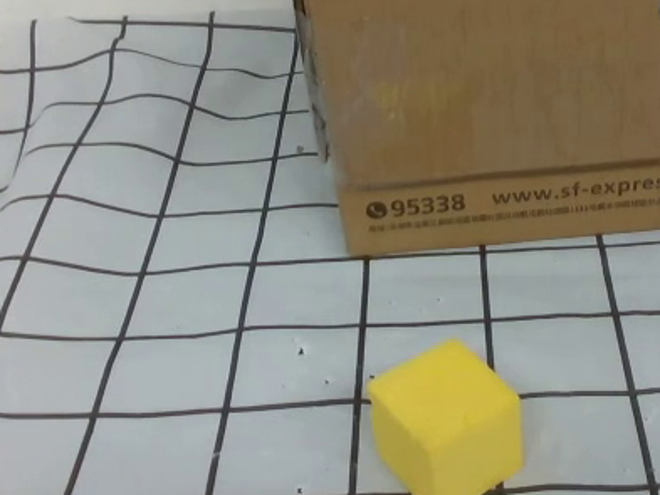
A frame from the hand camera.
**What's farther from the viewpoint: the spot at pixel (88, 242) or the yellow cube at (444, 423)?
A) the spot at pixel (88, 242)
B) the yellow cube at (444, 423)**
A

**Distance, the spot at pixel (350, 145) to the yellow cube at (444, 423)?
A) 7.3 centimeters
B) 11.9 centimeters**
B

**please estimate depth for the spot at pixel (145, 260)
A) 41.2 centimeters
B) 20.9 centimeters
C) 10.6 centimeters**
A

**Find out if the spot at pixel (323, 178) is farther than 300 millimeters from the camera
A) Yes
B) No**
A

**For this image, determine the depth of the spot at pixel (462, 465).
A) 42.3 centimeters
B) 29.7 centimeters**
B

